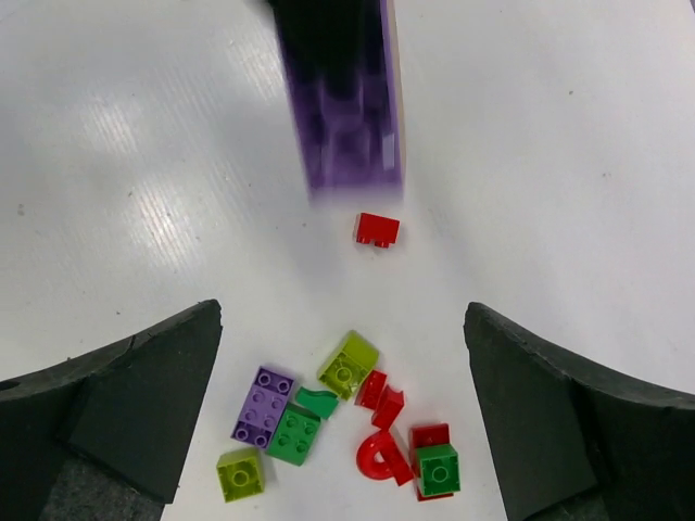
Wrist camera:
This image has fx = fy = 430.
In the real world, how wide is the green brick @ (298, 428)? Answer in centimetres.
Somewhere near 3.1 centimetres.

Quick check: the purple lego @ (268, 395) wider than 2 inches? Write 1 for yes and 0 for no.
0

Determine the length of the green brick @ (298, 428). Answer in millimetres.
Roughly 45 millimetres.

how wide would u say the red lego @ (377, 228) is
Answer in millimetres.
Around 22 millimetres across.

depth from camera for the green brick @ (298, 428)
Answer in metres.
0.347 metres, roughly.

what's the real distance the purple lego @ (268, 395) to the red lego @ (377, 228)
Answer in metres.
0.160 metres or so.

